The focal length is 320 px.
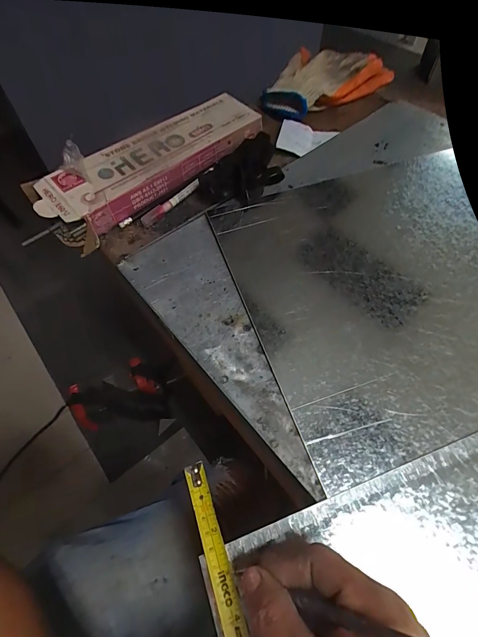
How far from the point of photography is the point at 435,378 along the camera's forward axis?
0.948 feet

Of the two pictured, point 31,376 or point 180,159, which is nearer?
point 180,159

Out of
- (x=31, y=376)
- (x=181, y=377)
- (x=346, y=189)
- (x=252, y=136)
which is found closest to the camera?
(x=346, y=189)

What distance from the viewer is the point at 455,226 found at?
38.7 cm

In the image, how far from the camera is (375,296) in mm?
338

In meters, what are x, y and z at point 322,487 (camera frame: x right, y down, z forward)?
(0.064, 0.130, 0.246)

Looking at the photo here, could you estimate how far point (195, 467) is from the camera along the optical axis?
25.7cm

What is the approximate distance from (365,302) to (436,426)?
0.13m

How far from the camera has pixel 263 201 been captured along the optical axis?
0.42 metres

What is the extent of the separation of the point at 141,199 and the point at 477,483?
0.45 m

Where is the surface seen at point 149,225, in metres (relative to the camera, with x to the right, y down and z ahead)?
(-0.117, -0.122, 0.418)

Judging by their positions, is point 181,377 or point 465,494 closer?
point 465,494

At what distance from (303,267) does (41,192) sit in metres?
0.33

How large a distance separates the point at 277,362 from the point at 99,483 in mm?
809

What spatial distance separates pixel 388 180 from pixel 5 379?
2.24 m

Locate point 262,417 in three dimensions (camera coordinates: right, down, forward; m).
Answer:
(0.021, 0.086, 0.277)

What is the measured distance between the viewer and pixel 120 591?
0.32 metres

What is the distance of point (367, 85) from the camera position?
21.84 inches

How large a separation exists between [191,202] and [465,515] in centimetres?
43.1

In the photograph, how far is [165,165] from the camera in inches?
16.76

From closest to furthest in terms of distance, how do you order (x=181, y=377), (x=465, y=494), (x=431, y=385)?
(x=465, y=494), (x=431, y=385), (x=181, y=377)

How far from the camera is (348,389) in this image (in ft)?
0.94

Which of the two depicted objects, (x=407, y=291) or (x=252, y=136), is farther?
(x=252, y=136)
